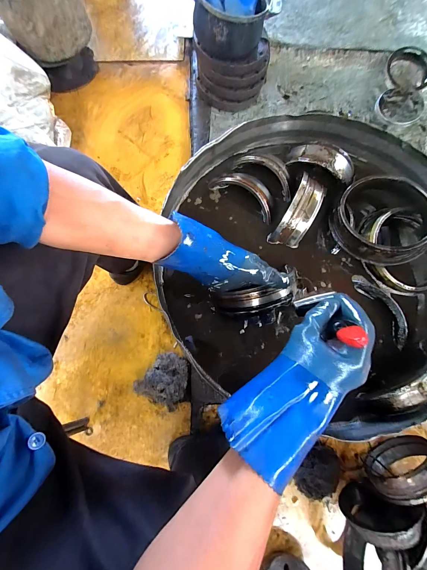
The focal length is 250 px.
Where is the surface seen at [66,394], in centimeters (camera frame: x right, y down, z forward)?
(-45.2, 33.7, 77.4)

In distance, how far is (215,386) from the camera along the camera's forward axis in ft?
1.39

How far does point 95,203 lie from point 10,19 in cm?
99.0

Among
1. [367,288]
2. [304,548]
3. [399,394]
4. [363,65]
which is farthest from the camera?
[363,65]

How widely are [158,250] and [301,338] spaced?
21.7 centimetres

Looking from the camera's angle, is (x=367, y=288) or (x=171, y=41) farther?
(x=171, y=41)

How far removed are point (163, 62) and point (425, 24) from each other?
1.16 m

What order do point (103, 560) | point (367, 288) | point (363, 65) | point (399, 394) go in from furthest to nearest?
point (363, 65) > point (367, 288) > point (399, 394) > point (103, 560)

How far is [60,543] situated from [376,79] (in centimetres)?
151.9

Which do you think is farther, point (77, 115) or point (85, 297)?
point (77, 115)

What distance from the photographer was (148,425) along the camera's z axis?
748 millimetres

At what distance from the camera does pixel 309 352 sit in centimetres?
27.1

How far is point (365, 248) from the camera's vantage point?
17.88 inches

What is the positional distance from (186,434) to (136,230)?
25.82 inches

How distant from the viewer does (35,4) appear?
73.0 centimetres

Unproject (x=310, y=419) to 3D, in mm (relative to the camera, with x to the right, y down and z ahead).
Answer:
(98, 136, 254)

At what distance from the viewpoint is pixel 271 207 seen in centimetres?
54.0

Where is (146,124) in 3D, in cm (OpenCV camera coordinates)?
(-26.7, -64.3, 100.3)

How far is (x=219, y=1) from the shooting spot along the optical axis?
761 millimetres

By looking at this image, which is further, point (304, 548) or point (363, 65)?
point (363, 65)

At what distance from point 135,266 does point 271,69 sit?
37.27 inches

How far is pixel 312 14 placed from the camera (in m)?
1.08

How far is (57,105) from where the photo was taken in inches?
38.98
